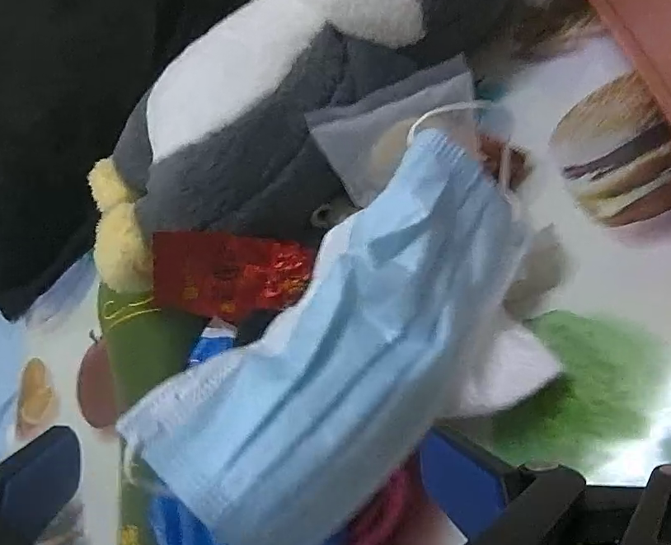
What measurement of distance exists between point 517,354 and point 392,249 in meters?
0.069

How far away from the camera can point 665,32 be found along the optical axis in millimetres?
184

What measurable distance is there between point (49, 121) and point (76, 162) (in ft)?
0.139

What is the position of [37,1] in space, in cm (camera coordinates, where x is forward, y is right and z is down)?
(45.0, -25.2, -24.1)

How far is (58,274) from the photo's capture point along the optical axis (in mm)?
536

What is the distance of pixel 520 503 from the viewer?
0.082 m

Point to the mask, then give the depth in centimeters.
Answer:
(349, 348), 20.8 centimeters

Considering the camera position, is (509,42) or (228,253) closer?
(228,253)

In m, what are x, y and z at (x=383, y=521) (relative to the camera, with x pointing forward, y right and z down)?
(0.250, 0.023, 0.107)

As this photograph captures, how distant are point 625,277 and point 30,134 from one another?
17.99 inches

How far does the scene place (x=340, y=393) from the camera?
0.200m

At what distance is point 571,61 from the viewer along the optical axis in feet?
1.027

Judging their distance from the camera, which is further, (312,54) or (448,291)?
(312,54)

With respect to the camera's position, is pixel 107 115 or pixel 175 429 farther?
pixel 107 115

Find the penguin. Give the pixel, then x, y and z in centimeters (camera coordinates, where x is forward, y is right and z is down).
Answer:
[307,68], at (30.2, -1.2, -10.5)

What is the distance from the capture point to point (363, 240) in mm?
223

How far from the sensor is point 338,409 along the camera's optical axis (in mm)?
198

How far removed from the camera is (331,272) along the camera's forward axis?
0.730 ft

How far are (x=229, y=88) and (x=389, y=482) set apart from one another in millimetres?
209
